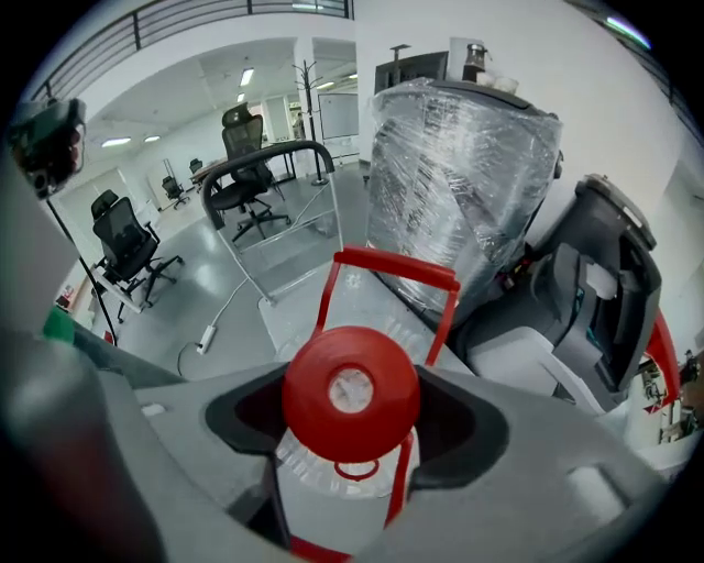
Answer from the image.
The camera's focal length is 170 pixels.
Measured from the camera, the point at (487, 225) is 39 centimeters away.
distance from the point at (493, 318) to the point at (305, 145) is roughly 94 centimeters
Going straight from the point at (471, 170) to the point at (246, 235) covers 176 centimeters.
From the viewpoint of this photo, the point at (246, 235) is 144 centimeters away.
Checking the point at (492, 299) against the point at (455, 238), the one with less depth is the point at (455, 238).
